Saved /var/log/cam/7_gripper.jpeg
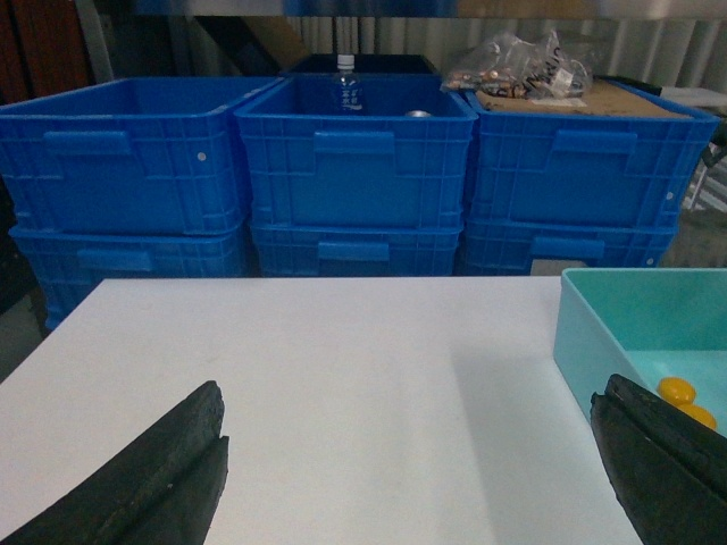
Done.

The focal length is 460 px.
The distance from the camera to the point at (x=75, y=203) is 23.6 inches.
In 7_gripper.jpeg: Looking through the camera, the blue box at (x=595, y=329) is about 14.9 inches away.
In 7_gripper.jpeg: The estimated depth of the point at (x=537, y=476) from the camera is 14.2 inches.
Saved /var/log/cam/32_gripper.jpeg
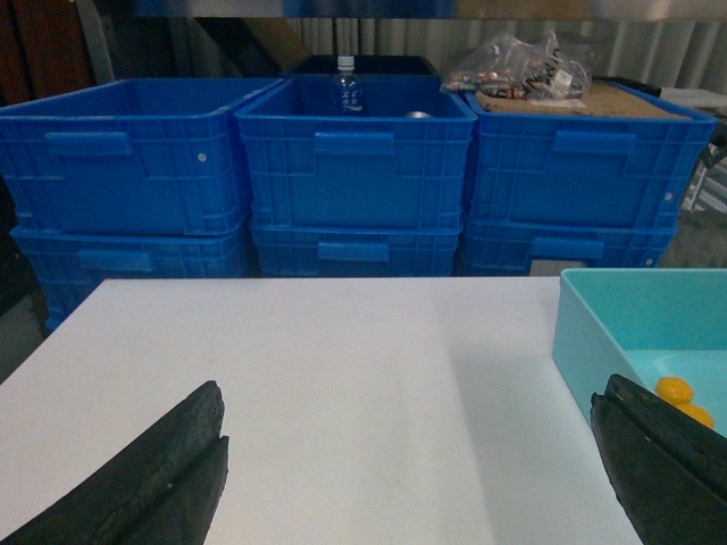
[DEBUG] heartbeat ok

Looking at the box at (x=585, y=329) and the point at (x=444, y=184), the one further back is the point at (x=444, y=184).
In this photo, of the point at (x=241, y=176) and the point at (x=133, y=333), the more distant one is the point at (x=241, y=176).
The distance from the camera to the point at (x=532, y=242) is 26.9 inches.
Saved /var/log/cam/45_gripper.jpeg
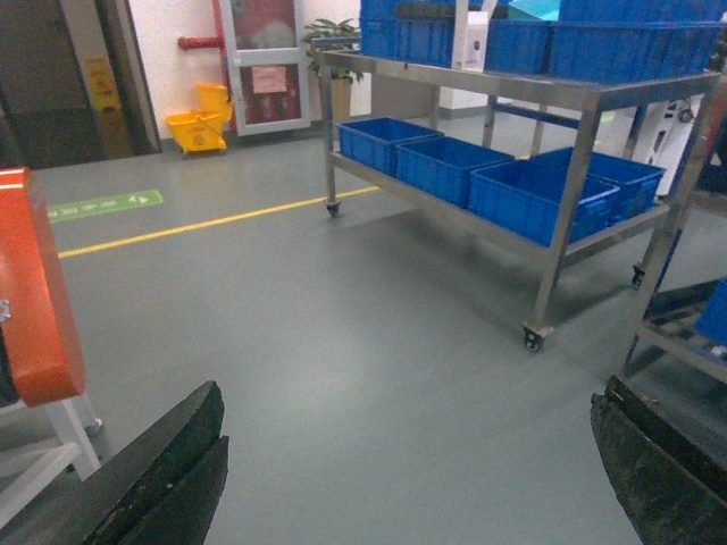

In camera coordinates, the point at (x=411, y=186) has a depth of 79.6 inches.
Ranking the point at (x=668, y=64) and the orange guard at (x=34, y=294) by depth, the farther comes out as the point at (x=668, y=64).
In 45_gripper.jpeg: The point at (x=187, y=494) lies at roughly 3.2 inches from the camera.
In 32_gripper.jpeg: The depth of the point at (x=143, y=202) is 23.4 inches.
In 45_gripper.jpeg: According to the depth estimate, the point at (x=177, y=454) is 3.2 inches from the camera.
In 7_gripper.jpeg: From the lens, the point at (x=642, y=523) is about 3.5 inches away.
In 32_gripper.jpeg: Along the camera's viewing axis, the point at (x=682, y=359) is 18.9 inches out.
